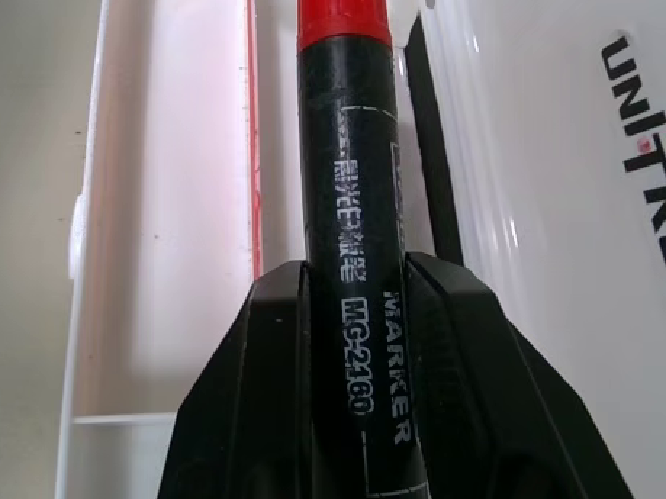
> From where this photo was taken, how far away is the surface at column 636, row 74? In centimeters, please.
9.3 centimeters.
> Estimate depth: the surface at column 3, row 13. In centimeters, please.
14.6 centimeters.
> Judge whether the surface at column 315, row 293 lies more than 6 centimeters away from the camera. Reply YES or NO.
YES.
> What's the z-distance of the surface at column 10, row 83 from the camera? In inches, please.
5.5 inches.
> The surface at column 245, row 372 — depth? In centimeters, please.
6.9 centimeters.
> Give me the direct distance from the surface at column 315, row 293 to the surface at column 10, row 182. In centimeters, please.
8.5 centimeters.
